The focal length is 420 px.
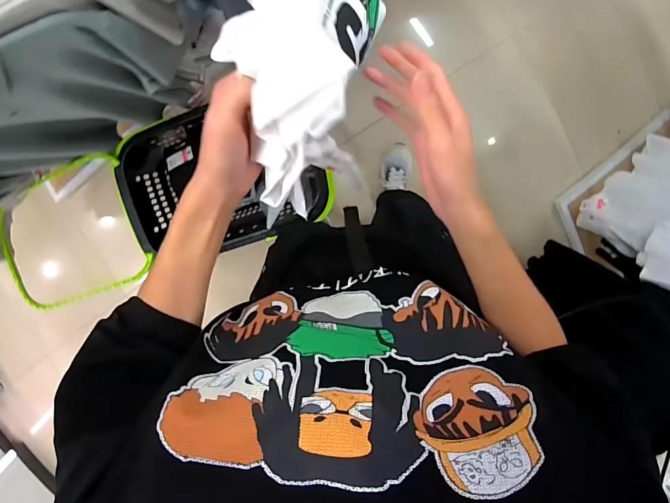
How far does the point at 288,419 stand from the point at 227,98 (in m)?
0.23

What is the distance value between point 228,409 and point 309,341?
0.311 feet

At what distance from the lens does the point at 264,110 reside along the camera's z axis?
0.892 ft

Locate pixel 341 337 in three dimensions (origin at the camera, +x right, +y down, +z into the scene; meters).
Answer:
(0.006, 0.073, 0.351)

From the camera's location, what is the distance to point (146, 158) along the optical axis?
3.236 ft

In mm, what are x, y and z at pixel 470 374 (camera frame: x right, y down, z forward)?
(108, 95, 304)

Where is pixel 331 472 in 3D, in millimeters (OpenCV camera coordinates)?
(1, 131, 225)

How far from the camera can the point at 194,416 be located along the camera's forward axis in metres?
0.27

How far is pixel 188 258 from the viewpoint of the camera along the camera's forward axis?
0.36 meters

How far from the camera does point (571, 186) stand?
56.44 inches

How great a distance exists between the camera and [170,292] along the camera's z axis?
1.194 feet

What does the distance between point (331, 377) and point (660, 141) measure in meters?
1.31

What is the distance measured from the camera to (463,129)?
0.35 metres

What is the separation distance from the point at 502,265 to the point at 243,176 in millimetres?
251

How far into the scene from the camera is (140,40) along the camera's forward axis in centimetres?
49.8

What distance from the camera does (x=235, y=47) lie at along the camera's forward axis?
10.65 inches
